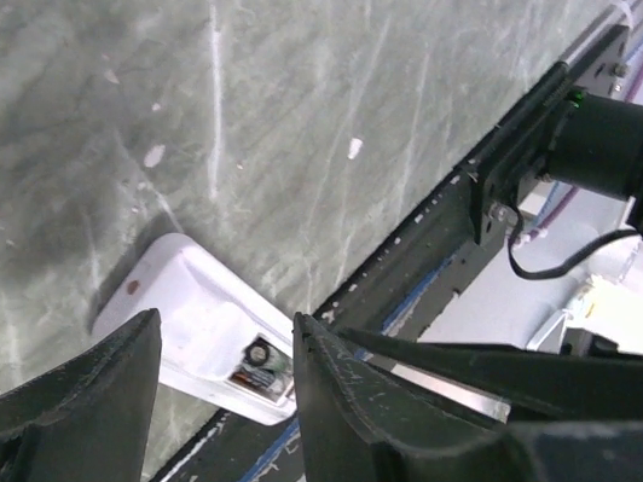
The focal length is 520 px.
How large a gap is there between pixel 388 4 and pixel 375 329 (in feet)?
0.629

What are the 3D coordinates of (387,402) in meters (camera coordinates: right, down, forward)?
(0.010, 0.026, 0.085)

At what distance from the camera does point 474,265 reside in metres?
0.414

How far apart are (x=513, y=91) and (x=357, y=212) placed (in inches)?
5.92

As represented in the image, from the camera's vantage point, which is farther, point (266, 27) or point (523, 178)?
point (523, 178)

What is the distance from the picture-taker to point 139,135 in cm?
15.4

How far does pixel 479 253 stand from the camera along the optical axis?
16.25 inches

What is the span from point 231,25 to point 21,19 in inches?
2.58

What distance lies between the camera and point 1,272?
0.136 meters

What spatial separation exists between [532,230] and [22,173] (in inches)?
16.90

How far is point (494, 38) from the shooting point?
0.987ft

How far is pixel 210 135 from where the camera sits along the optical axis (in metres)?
0.175

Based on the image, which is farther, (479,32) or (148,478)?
(479,32)

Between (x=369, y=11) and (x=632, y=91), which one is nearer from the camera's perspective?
(x=369, y=11)

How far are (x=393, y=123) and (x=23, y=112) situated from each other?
0.174 meters

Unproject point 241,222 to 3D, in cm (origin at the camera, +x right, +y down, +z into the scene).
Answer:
(-3.2, -0.7, 20.5)

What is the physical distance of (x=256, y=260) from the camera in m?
0.221

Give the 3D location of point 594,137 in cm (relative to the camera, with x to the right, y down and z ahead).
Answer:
(17.7, -6.8, 37.4)

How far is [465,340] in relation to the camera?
497 millimetres

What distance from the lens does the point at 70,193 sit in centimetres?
14.4

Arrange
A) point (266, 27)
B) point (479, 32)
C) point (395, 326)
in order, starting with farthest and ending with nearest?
point (395, 326) → point (479, 32) → point (266, 27)

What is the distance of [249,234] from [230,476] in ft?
0.493

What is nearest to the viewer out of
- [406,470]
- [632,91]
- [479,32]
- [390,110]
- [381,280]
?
[406,470]
